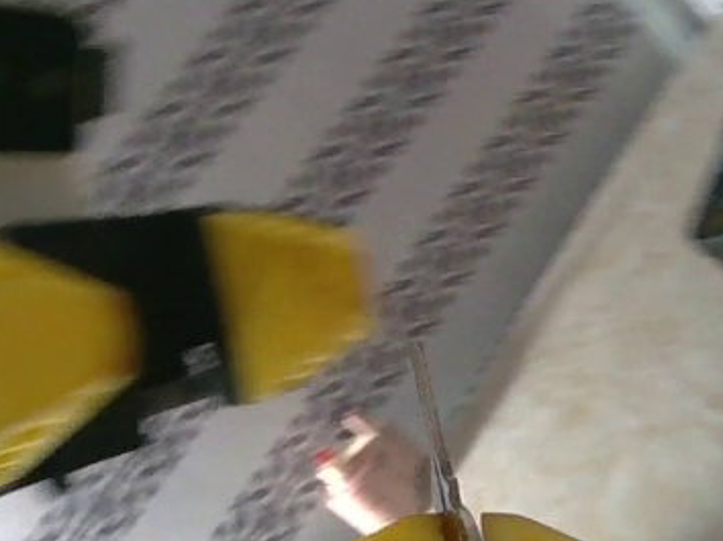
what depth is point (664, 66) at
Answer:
Close to 856 mm.
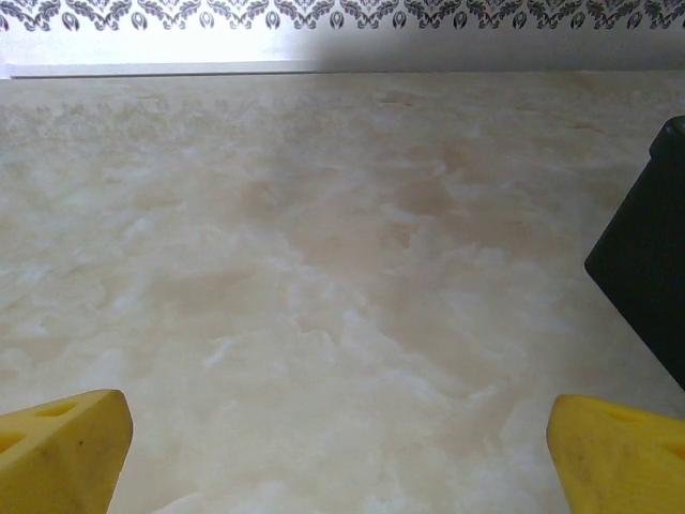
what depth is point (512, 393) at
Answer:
Close to 181 mm.
